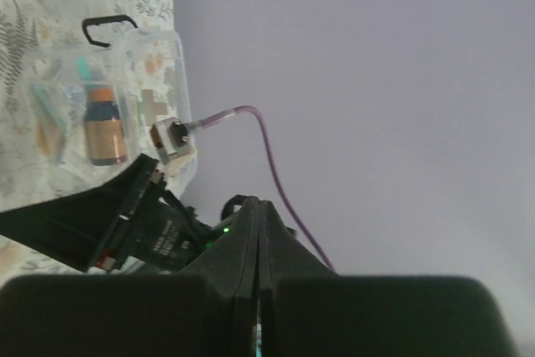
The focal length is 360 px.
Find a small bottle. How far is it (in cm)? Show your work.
Position in the image: (103, 122)
Opposite edges: (98, 88), (109, 164)
Span in the image = sqrt((109 - 98)**2 + (164 - 88)**2) = 77 px
True span ~ 10.0 cm
Distance = focal length * true span / span in the image = 360 * 10.0 / 77 = 46.8 cm
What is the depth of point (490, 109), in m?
0.756
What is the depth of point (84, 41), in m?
0.487
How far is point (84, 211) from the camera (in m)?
0.283
